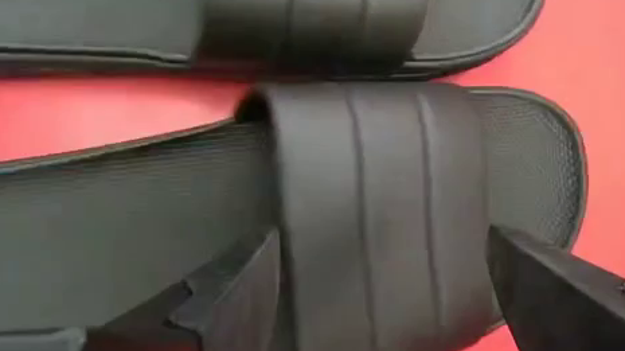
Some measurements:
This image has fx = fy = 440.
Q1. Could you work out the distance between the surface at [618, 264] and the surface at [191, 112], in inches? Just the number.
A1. 7.9

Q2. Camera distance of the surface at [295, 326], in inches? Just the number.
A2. 4.6

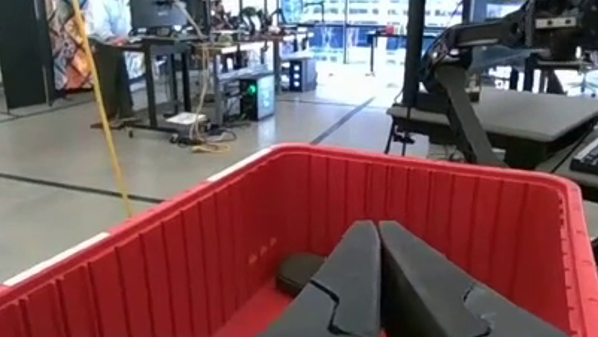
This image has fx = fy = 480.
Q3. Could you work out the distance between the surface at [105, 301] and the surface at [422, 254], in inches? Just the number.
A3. 16.9

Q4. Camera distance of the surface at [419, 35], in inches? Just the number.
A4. 53.2

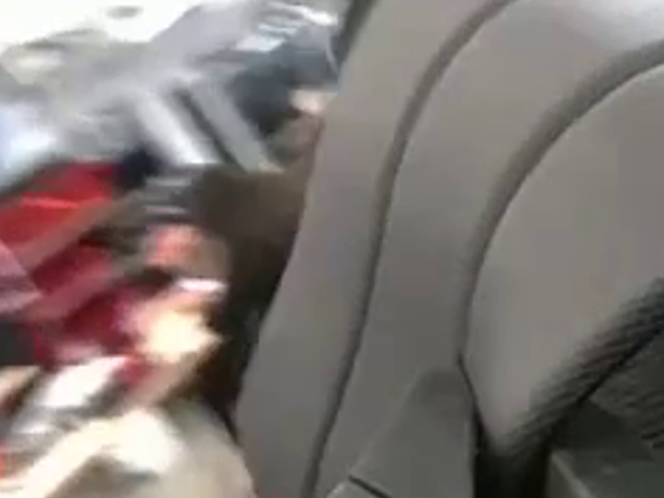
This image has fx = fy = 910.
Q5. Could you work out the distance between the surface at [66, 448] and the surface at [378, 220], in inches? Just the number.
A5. 107.5

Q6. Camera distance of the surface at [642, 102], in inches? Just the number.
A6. 3.7

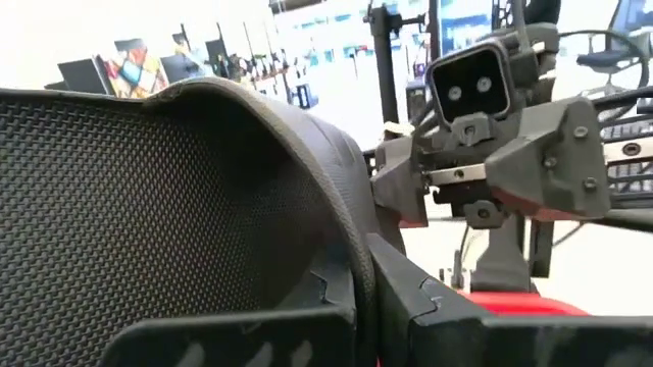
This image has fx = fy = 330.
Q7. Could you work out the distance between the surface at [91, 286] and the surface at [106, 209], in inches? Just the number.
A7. 1.1

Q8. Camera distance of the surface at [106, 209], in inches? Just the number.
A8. 4.9

